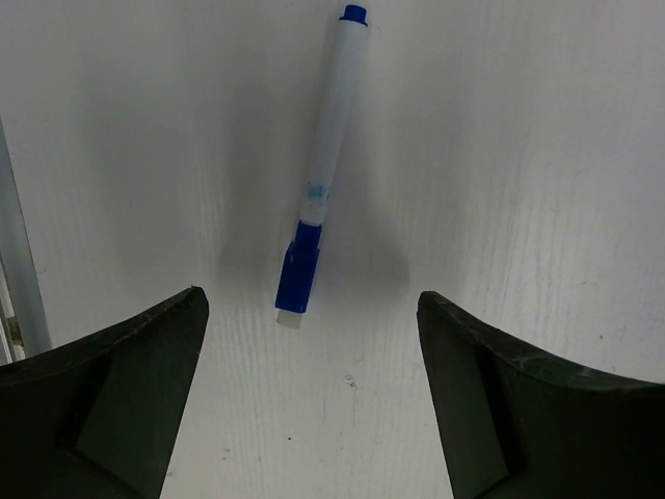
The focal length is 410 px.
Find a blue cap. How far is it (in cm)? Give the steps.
Position in the image: (296, 272)
Opposite edges: (289, 311), (308, 226)
Size in the image = √((308 − 289)² + (311 − 226)²) = 87 px
Actual size ≈ 3.3 cm
Depth = focal length × actual size ÷ size in the image = 410 × 3.3 ÷ 87 = 15.6 cm
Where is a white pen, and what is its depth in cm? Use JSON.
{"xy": [330, 135], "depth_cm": 14.4}
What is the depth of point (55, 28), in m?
0.141
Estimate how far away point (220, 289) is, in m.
0.168
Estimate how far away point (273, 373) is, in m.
0.179
